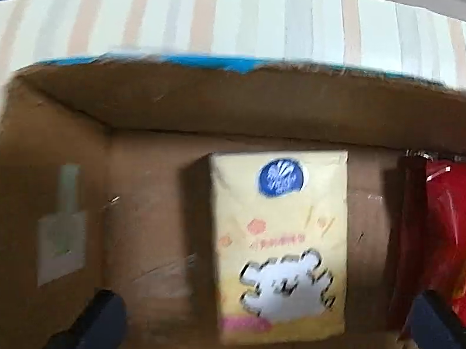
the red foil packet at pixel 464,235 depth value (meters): 0.182
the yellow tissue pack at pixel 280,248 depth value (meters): 0.157
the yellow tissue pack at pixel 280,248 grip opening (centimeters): 6.1
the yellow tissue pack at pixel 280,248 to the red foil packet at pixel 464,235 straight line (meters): 0.108
